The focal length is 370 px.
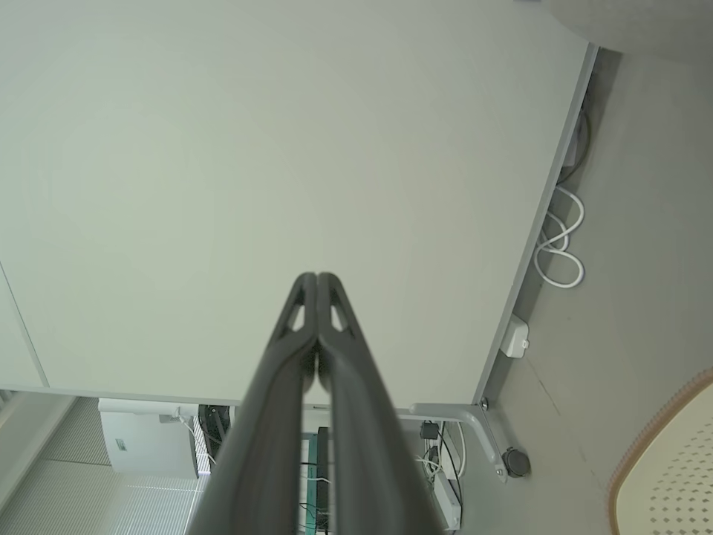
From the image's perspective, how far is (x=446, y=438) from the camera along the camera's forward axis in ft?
4.660

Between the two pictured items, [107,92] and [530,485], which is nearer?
[107,92]

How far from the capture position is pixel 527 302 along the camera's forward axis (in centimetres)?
92.9

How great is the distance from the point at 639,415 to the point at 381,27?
745 mm

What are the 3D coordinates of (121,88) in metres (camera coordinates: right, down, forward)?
(-0.408, -0.313, 0.583)

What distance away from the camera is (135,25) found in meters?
0.542

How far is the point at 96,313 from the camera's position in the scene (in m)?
0.804

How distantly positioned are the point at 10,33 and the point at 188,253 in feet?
1.569

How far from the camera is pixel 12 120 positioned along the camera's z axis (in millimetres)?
583

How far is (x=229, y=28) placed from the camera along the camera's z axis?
560 millimetres

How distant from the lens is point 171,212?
2.299ft

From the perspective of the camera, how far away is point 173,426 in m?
1.124

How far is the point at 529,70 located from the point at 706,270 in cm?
40.2

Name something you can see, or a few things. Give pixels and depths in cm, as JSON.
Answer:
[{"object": "basket", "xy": [709, 454], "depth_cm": 41.8}]

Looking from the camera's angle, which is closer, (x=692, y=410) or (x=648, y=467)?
(x=692, y=410)

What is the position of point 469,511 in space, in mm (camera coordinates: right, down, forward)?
(365, 789, 1196)

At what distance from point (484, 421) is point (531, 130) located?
72.5 cm

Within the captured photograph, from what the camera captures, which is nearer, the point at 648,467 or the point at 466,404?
the point at 648,467
